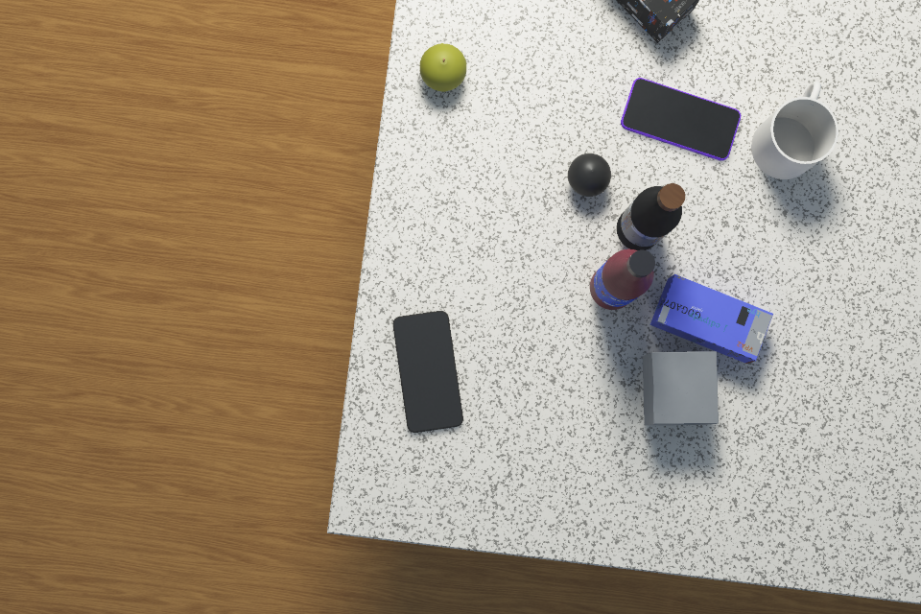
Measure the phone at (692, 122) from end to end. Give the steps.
Physical span ≈ 14.9 cm
Edges: (627, 101), (734, 137)
Apparent span = sqrt((734 - 627)^2 + (137 - 101)^2) = 113 px
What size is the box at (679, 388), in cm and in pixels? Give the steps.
Physical span ≈ 9.1 cm
Edges: (644, 389), (717, 387)
Apparent span = sqrt((717 - 644)^2 + (389 - 387)^2) = 73 px
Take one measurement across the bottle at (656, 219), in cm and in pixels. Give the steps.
Physical span ≈ 5.8 cm
Edges: (635, 198), (669, 232)
Apparent span = sqrt((669 - 635)^2 + (232 - 198)^2) = 48 px
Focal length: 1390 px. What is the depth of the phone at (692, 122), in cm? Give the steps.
Distance from the camera = focal length * physical span / apparent span = 1390 * 14.9 / 113 = 183.3 cm
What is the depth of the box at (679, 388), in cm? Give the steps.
Distance from the camera = focal length * physical span / apparent span = 1390 * 9.1 / 73 = 173.3 cm
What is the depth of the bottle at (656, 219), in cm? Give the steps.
Distance from the camera = focal length * physical span / apparent span = 1390 * 5.8 / 48 = 168.0 cm
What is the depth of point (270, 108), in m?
2.520
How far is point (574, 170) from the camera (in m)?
1.791
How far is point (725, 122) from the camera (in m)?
1.845
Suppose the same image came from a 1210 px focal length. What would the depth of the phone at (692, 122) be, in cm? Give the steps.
Distance from the camera = focal length * physical span / apparent span = 1210 * 14.9 / 113 = 159.5 cm
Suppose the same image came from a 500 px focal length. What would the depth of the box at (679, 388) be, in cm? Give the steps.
Distance from the camera = focal length * physical span / apparent span = 500 * 9.1 / 73 = 62.3 cm
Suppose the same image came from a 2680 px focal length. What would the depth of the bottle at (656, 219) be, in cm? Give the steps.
Distance from the camera = focal length * physical span / apparent span = 2680 * 5.8 / 48 = 323.8 cm
